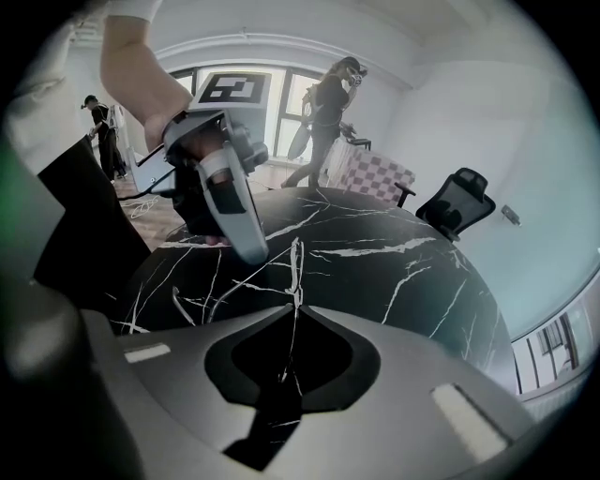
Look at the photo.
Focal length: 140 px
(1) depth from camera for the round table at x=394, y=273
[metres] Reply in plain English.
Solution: Looking through the camera, the round table at x=394, y=273 is about 0.195 metres away.
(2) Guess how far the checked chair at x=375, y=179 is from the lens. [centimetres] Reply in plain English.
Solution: The range from the camera to the checked chair at x=375, y=179 is 115.9 centimetres.
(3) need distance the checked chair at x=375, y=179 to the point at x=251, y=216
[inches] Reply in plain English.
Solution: The segment joining the checked chair at x=375, y=179 and the point at x=251, y=216 has a length of 54.6 inches.
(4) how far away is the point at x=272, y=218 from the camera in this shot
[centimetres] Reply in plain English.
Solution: Measured from the camera, the point at x=272, y=218 is 23.5 centimetres away.
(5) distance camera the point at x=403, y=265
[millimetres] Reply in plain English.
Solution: The point at x=403, y=265 is at a depth of 211 millimetres.
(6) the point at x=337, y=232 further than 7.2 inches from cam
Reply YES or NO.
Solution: YES
